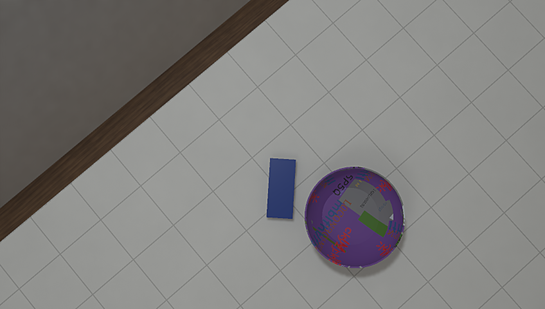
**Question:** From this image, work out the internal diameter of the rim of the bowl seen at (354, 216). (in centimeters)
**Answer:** 10 centimetres

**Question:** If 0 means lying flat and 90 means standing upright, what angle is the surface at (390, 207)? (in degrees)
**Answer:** 50 degrees

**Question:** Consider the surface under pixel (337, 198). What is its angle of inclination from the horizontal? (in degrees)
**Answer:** 0 degrees

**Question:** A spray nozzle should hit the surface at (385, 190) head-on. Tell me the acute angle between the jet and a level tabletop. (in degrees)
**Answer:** 33 degrees

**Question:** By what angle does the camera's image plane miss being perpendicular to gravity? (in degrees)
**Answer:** 6 degrees

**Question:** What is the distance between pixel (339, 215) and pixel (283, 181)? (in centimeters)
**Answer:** 7 centimetres

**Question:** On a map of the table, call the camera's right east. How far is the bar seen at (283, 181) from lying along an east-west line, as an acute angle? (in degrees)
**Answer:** 87 degrees

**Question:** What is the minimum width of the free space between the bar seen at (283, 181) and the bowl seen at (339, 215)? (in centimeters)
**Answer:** 2 centimetres

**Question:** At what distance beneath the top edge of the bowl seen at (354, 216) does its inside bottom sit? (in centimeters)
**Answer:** 3 centimetres

